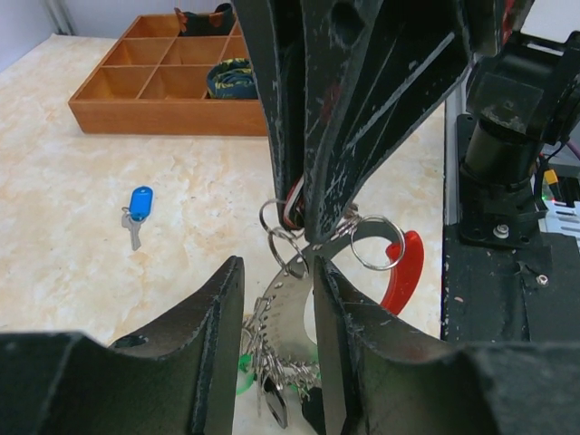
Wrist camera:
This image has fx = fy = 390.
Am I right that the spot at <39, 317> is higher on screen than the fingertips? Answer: no
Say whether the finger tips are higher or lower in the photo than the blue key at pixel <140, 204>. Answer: lower
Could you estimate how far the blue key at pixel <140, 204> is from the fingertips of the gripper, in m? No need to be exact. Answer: 0.31 m
